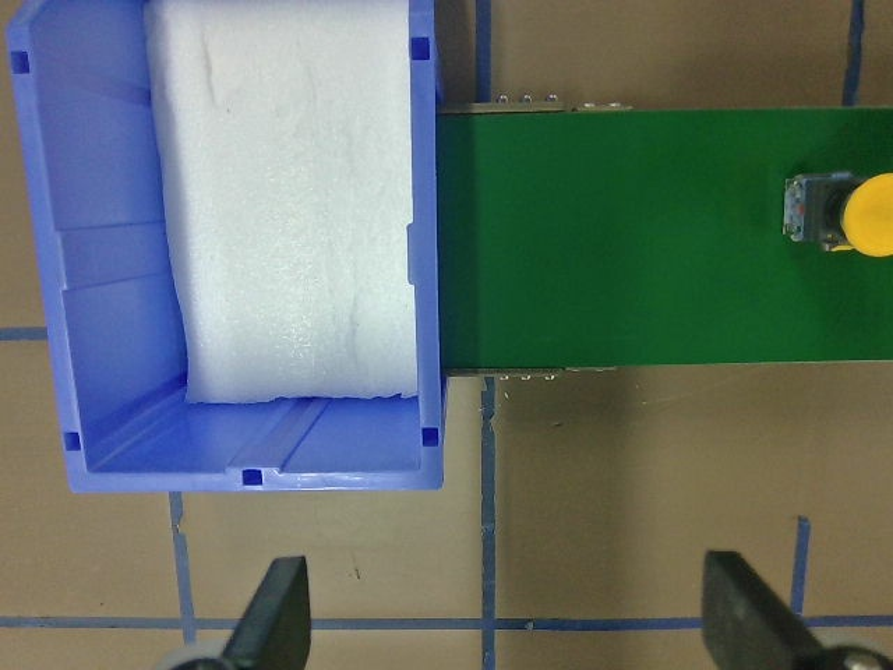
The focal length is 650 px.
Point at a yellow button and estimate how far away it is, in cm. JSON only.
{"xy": [854, 217], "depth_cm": 31.1}
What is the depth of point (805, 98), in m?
0.43
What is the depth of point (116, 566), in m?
0.51
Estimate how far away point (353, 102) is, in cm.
40.4
